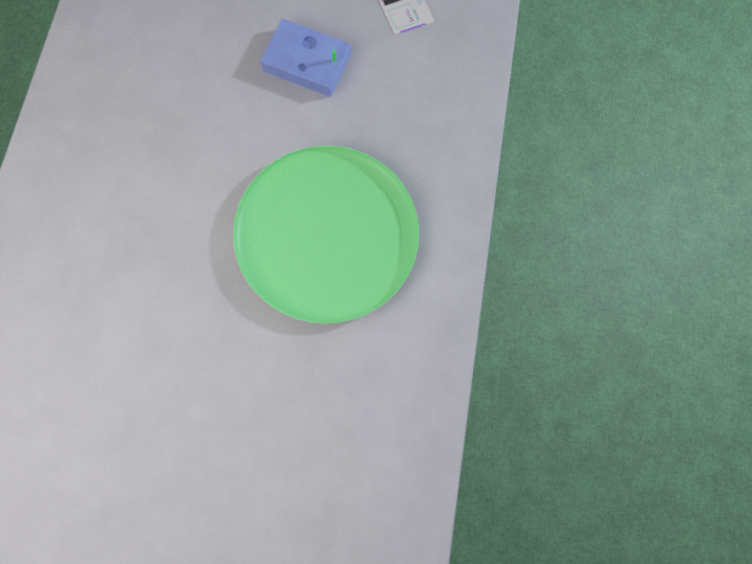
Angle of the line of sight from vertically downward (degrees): 12 degrees
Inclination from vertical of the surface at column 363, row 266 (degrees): 90 degrees
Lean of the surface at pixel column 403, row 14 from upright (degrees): 90 degrees
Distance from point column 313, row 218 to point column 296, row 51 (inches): 7.9 inches
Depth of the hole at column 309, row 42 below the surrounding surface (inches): 0.2 inches
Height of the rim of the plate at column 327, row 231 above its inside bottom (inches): 0.4 inches
